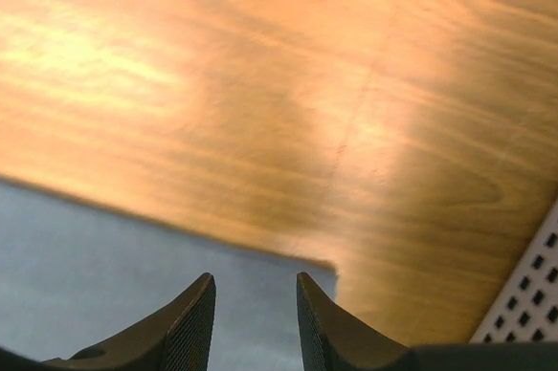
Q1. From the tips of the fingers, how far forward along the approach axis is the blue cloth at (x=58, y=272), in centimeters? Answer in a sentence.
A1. The blue cloth at (x=58, y=272) lies ahead of the gripper tips, along the gripper axis, by 2.8 centimeters.

